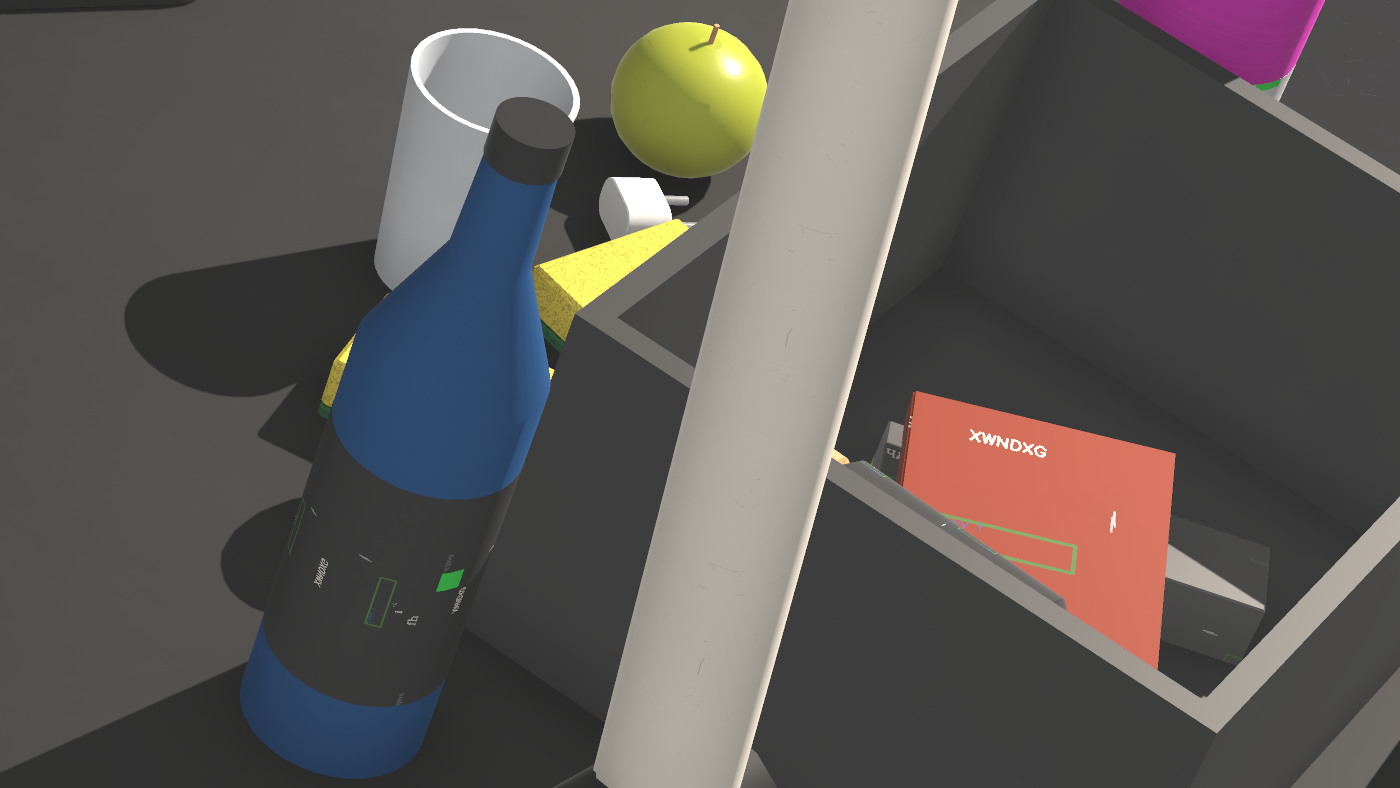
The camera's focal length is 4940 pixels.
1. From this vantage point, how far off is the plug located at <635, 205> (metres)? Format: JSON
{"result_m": 2.25}
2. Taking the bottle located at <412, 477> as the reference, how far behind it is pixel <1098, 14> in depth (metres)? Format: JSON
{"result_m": 0.37}
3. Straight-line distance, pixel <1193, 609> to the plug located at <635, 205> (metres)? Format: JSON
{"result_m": 0.32}
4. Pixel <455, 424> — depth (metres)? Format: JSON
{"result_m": 1.83}
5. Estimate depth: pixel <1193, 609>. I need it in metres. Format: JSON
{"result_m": 2.14}
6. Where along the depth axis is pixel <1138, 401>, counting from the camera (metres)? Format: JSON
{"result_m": 2.28}
